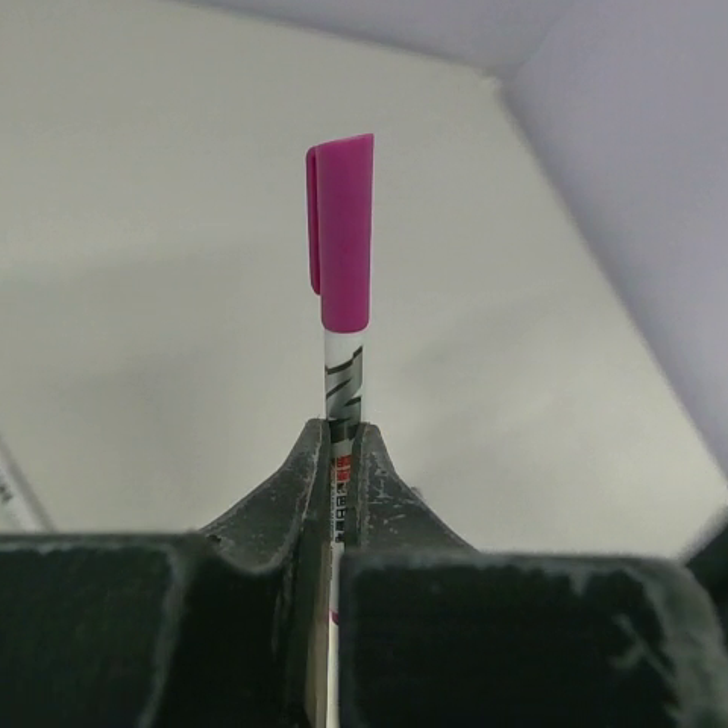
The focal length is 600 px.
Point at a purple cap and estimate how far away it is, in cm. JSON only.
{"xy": [338, 166], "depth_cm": 11.5}
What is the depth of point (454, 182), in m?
0.602
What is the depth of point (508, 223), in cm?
62.2
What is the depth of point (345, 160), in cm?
11.5
